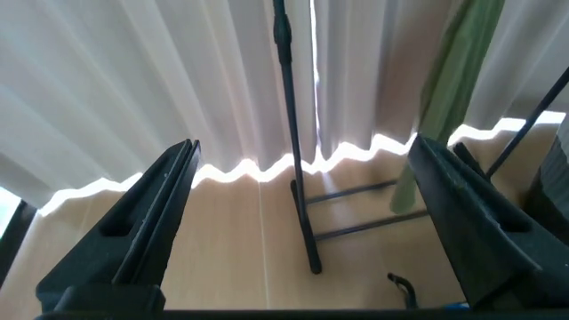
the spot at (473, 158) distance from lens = 1.195 metres
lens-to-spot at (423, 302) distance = 0.941 metres
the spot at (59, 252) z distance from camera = 1.169 metres
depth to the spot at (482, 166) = 1.181 metres
